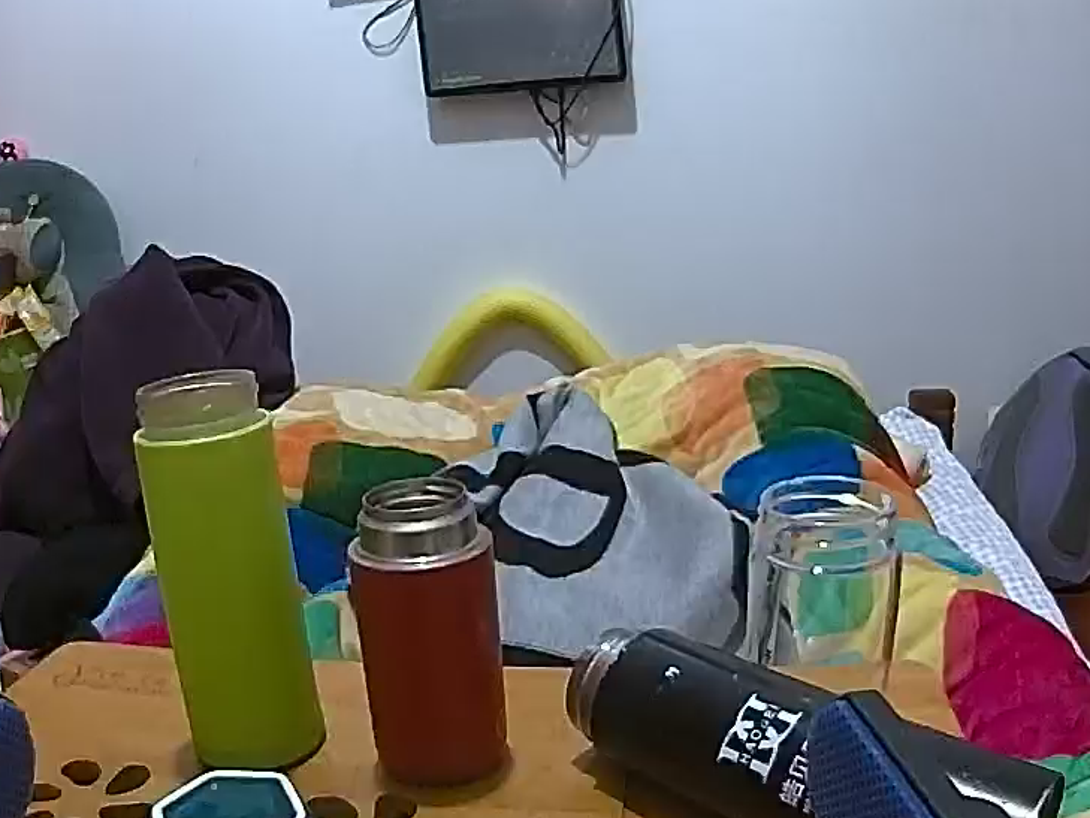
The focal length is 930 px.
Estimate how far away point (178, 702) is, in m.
0.483
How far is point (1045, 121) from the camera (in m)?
1.507
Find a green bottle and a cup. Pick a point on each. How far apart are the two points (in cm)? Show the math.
Green bottle: at (204, 444), depth ≈ 37.3 cm
Cup: at (826, 533), depth ≈ 34.8 cm
Gap across the image ≈ 25.6 cm
Depth gap = 37.3 - 34.8 = 2.5 cm
Straight-line distance = √(gap across the image² + depth gap²) = √(25.6² + 2.5²) = 25.7 cm
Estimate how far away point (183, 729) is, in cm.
45.7
